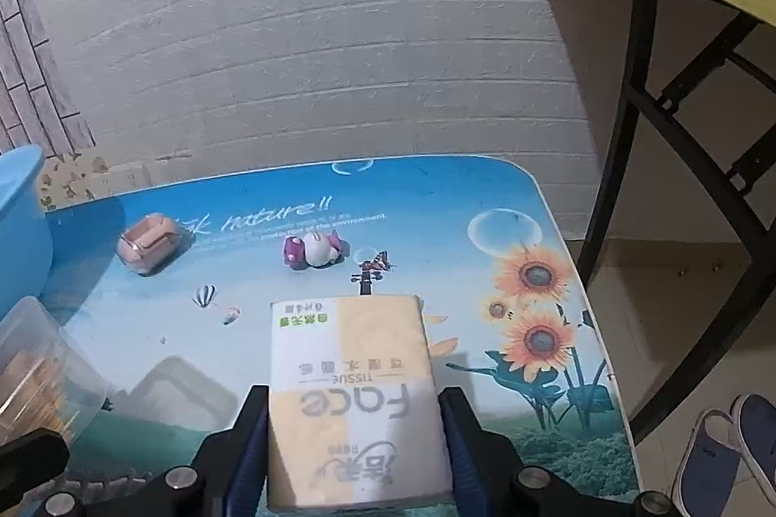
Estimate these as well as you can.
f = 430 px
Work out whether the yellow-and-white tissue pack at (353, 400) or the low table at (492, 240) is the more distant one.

the low table

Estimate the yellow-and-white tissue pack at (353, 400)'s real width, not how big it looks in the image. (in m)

0.044 m

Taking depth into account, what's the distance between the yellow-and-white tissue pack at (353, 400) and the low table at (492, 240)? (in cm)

18.3 cm

